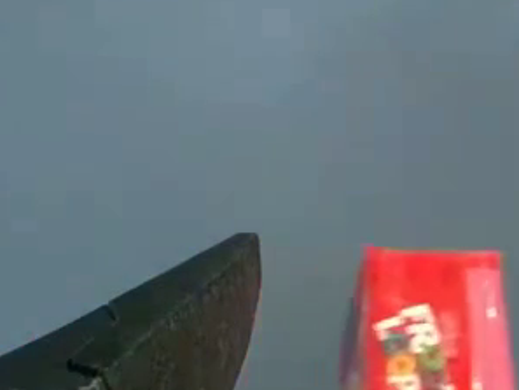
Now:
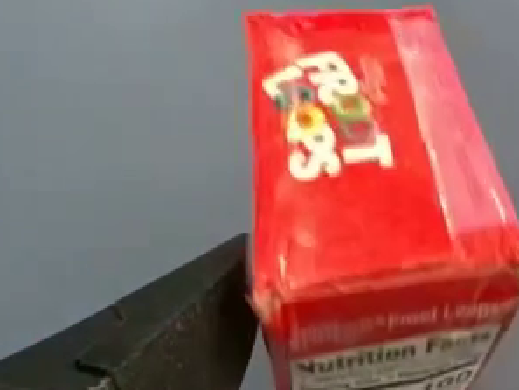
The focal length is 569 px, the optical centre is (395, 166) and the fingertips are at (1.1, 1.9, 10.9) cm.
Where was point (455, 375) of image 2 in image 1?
out of view
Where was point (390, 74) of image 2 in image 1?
[460, 327]
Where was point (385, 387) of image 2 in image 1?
out of view
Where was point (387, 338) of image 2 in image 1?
out of view
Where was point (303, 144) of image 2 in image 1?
[398, 387]
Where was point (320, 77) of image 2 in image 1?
[415, 328]
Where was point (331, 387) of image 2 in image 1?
out of view
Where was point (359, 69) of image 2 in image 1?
[440, 321]
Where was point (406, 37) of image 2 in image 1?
[474, 289]
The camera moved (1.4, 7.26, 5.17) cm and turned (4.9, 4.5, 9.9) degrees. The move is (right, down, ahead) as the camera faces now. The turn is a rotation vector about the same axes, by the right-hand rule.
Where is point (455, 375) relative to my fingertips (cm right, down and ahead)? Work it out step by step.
In image 1: out of view, so can't triangulate
Depth by eye ≈ 11.0 cm
Right of the camera = (x - centre x) × depth / focal length = (455 - 395) × 11.0 / 569 = 1.2 cm
Down from the camera = (y - centre y) × depth / focal length = (375 - 166) × 11.0 / 569 = 4.0 cm
Offset = (right, down, depth) - fingertips = (1.2, 4.0, 11.0) - (1.1, 1.9, 10.9) = (0.1, 2.1, 0.1) cm
If I closed now, would that point be between the fingertips? no
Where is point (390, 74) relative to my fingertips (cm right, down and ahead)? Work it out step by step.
In image 1: (460, 327)
Lens distortion: small
Without the rotation = (460, 327) rotated by (-4.9, -4.5, -9.9) degrees = (448, 369)
Shift in y = 369 - 74 = 295 px
Pixels from centre = 369 - 166 = 203 px
Depth = (focal length × move down - pixels from centre × move ahead) / shift = (569 × 7.26 - 203 × 5.17) / 295 = (4130.94 - 1049.51) / 295 = 3081.43 / 295 = 10.4 cm
Right of the camera = (x - centre x) × depth / focal length = (390 - 395) × 10.4 / 569 = -0.1 cm
Down from the camera = (y - centre y) × depth / focal length = (74 - 166) × 10.4 / 569 = -1.7 cm
Offset = (right, down, depth) - fingertips = (-0.1, -1.7, 10.4) - (1.1, 1.9, 10.9) = (-1.2, -3.6, -0.5) cm
If I closed now, would that point be between the fingertips? no
